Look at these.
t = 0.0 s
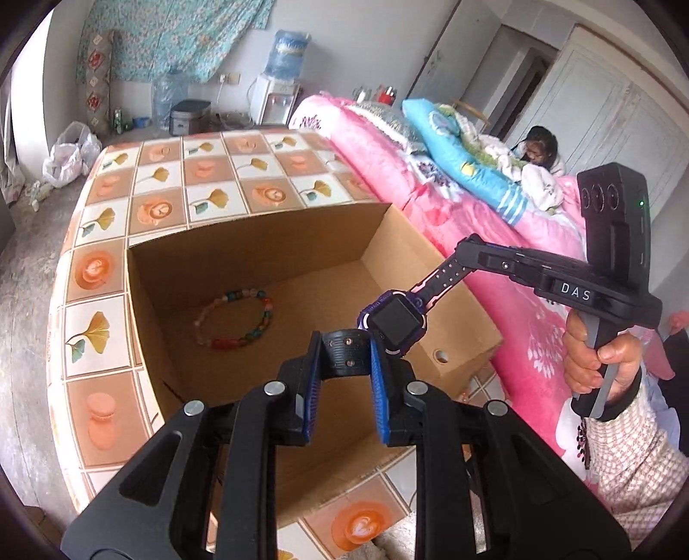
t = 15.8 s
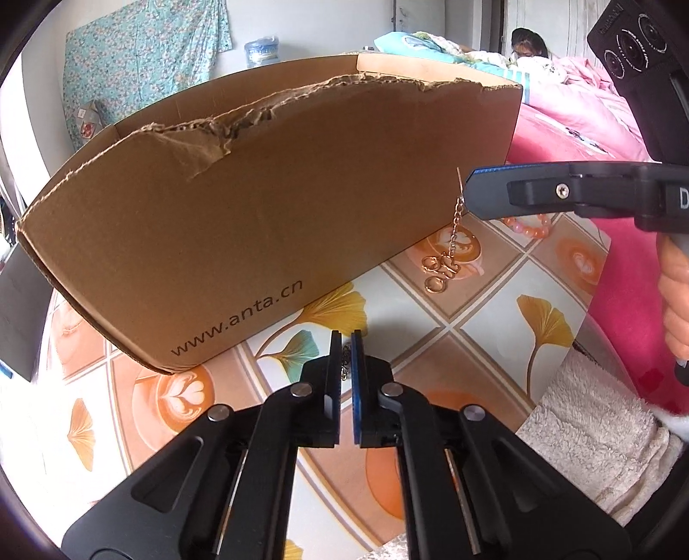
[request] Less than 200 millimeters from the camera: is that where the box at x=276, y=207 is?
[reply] Yes
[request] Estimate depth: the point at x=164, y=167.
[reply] 57 millimeters
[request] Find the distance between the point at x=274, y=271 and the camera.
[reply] 113 millimeters
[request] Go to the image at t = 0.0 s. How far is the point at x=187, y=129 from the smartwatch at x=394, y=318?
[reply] 1671 millimeters
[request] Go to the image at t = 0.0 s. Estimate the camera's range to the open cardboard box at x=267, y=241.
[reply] 256 millimeters
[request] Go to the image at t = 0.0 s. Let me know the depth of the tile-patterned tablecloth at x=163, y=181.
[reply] 359 millimeters
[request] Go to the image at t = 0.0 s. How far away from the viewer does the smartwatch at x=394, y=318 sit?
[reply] 161 millimeters
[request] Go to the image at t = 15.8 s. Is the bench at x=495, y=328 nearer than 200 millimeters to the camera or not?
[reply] Yes
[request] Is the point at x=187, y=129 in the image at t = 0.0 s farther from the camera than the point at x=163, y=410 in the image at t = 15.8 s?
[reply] Yes
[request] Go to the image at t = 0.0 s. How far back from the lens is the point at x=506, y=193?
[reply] 638 millimeters
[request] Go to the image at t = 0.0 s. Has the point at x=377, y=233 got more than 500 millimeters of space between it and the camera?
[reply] No
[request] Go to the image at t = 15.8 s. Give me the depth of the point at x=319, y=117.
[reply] 76 millimeters
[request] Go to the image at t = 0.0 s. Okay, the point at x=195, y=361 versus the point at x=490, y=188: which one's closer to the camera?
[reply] The point at x=195, y=361
